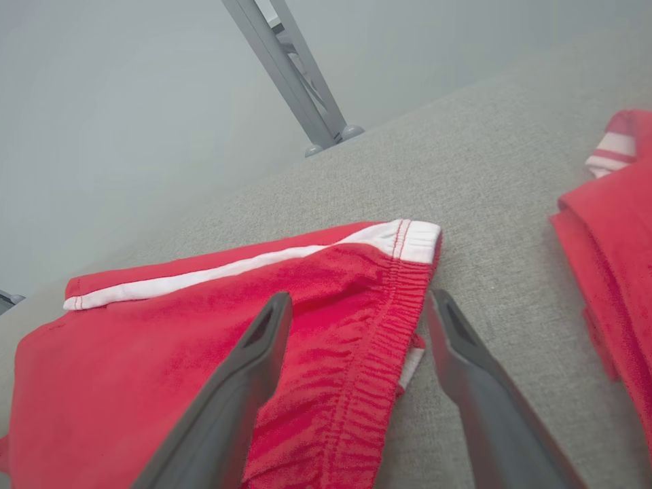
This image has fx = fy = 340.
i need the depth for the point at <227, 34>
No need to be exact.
17 in.
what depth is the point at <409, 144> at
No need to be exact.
11 in.
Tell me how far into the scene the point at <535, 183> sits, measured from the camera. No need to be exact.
7 in.
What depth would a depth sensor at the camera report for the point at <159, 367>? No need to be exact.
7 in.
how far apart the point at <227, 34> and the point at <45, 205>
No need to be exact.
20 in.
